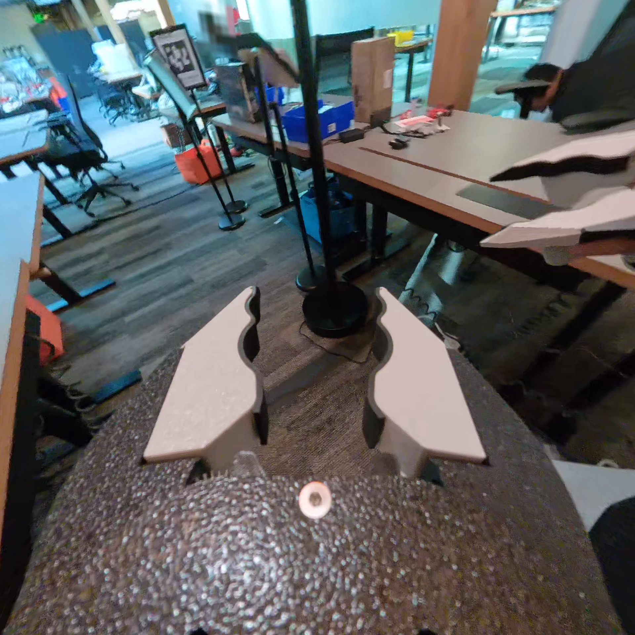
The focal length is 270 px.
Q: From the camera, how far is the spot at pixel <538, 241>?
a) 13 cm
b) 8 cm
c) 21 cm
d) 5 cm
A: c
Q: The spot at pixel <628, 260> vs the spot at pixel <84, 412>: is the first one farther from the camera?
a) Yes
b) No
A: b
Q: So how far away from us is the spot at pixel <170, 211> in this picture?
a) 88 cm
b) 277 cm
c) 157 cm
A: b
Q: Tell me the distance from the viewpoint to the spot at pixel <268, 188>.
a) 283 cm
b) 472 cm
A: a
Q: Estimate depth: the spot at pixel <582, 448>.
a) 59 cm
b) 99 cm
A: b
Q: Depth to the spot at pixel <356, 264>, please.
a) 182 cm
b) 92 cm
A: a
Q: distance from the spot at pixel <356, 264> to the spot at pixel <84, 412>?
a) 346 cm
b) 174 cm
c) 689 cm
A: b
